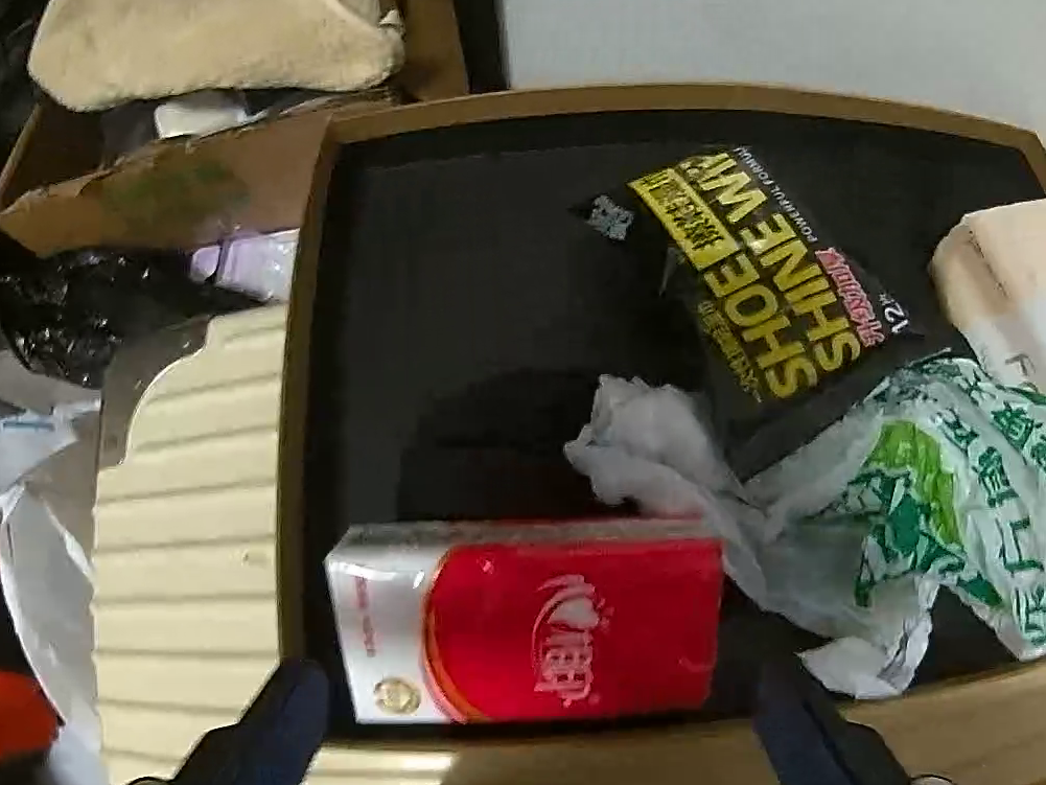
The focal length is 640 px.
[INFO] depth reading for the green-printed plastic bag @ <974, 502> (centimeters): 13.5
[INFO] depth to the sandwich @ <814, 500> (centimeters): Not in this picture
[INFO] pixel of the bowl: Not in this picture
